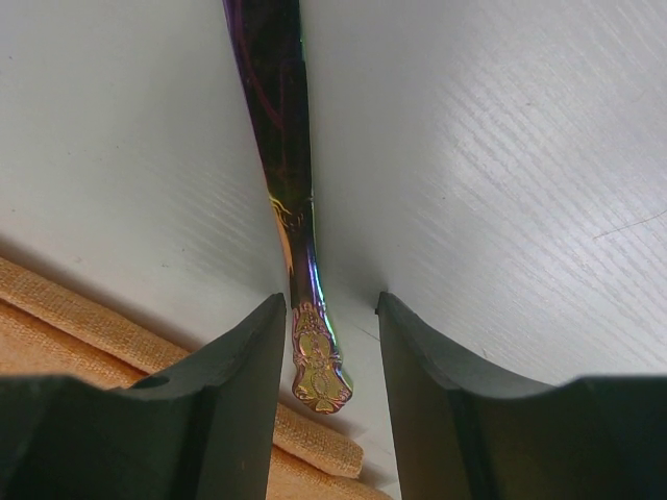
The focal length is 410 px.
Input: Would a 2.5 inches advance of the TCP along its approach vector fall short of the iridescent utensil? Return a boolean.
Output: false
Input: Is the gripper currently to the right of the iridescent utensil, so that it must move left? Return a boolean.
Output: true
